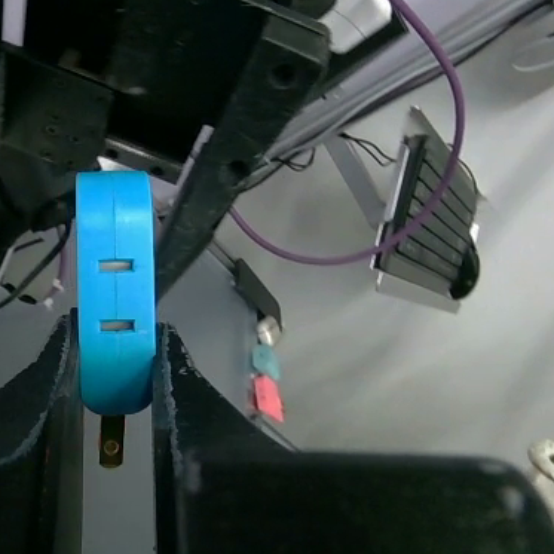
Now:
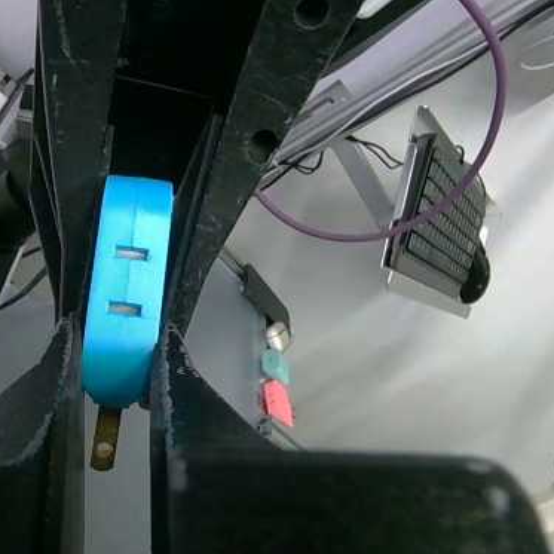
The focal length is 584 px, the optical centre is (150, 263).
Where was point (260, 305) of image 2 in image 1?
[251, 299]
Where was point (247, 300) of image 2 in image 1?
[238, 295]
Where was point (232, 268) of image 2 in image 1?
[223, 262]
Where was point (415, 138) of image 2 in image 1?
[406, 139]
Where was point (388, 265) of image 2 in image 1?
[378, 266]
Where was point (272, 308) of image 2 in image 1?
[263, 302]
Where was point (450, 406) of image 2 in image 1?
[440, 399]
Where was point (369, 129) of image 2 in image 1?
[361, 127]
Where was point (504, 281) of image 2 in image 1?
[494, 277]
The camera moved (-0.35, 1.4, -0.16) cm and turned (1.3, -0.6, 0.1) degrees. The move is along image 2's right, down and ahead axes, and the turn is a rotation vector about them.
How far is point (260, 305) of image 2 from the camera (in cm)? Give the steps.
In image 1: (251, 299)
Lens distortion: small
Without the rotation = (251, 299) rotated by (-1.3, 0.6, -0.1) degrees = (258, 312)
Disparity in y = 312 - 305 = 7 px, too small to triangulate
Depth by eye ≈ 97.5 cm
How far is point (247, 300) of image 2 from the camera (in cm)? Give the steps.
In image 1: (238, 295)
Lens distortion: small
Without the rotation = (238, 295) rotated by (-1.3, 0.6, -0.1) degrees = (244, 308)
Disparity in y = 308 - 300 = 8 px, too small to triangulate
Depth by eye ≈ 96.8 cm
